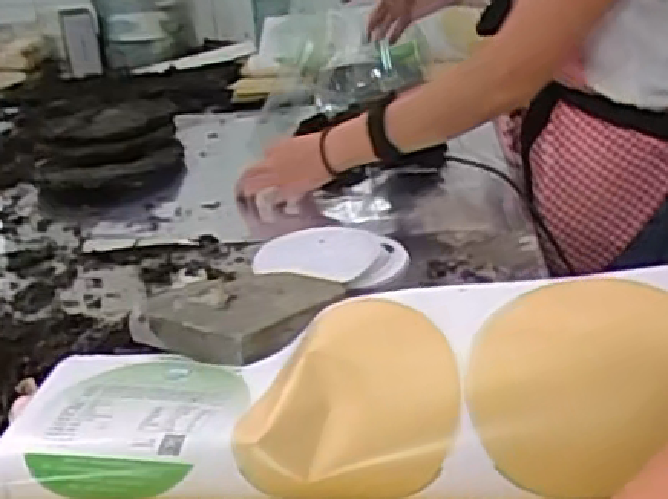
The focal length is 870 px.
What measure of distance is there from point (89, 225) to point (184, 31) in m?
0.869

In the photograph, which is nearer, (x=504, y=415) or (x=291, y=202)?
(x=504, y=415)

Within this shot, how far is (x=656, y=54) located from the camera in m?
0.900

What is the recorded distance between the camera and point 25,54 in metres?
1.936

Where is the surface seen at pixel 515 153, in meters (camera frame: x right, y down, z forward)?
(0.230, -0.122, 1.100)

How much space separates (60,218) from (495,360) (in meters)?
0.720

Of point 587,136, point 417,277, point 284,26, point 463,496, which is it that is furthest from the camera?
point 284,26

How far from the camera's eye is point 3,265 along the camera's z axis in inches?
39.15

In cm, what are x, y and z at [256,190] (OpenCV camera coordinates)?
(-9.6, -7.3, 107.7)

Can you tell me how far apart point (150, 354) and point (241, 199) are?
1.262 feet

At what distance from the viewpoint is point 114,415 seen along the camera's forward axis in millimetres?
630

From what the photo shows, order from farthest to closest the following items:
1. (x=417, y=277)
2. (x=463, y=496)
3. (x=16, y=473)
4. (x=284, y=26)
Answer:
(x=284, y=26) > (x=417, y=277) > (x=16, y=473) > (x=463, y=496)

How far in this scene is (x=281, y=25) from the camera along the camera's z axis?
158.3cm

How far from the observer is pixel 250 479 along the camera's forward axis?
1.872 feet

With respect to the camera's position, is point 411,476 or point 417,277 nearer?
point 411,476

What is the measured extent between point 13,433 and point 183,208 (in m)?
0.490

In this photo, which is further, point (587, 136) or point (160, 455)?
point (587, 136)

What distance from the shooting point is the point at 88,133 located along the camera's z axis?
4.193 feet

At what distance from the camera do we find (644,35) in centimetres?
88.3

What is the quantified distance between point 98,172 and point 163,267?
289 mm

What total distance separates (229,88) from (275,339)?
3.067 feet

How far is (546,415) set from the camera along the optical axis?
55.9 cm

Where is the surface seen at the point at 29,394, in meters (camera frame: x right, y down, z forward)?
(-0.242, 0.115, 0.699)
